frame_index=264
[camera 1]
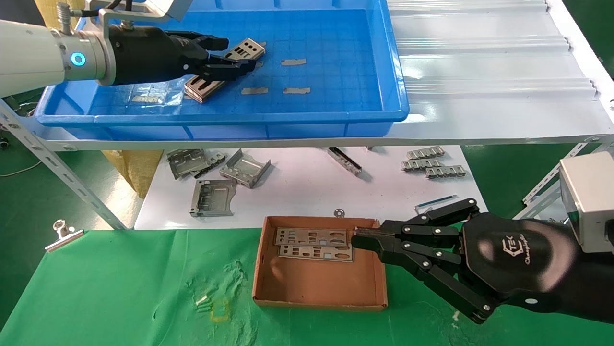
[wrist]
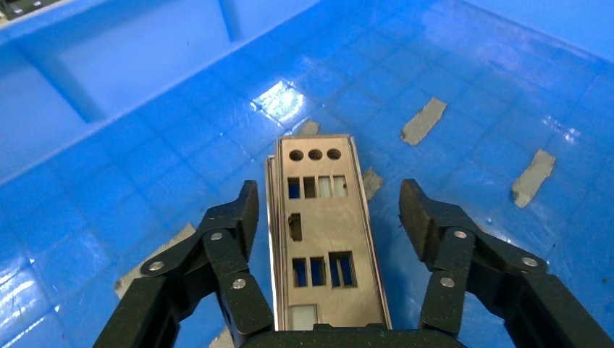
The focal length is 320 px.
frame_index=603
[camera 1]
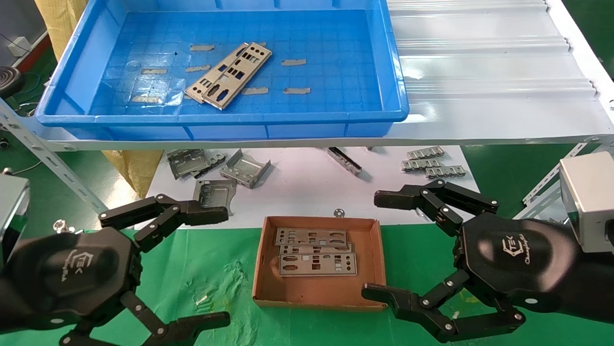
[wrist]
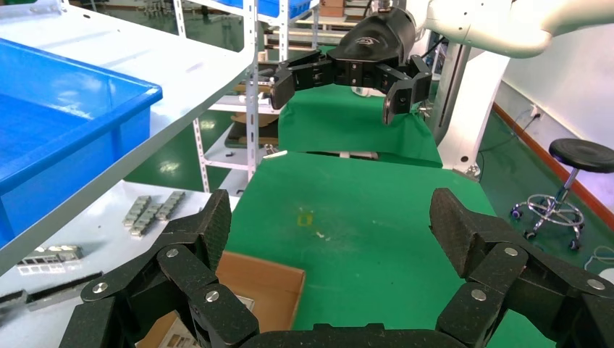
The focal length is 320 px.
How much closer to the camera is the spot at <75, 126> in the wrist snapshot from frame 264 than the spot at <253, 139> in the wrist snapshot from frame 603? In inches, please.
25.4
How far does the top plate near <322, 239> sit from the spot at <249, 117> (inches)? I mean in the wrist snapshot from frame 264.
3.8
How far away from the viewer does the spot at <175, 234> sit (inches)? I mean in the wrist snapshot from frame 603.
4.6
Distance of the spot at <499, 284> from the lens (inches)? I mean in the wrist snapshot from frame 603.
3.5
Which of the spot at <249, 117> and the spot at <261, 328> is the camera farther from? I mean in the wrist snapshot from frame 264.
spot at <249, 117>
